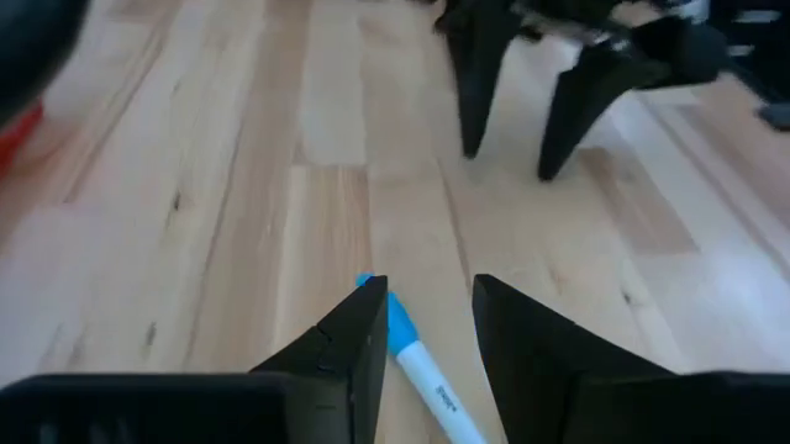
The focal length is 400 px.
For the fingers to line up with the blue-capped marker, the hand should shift 0.8 centimetres to the left.
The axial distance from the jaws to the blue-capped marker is 3.6 centimetres.
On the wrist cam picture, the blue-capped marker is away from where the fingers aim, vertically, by 4.3 centimetres down.
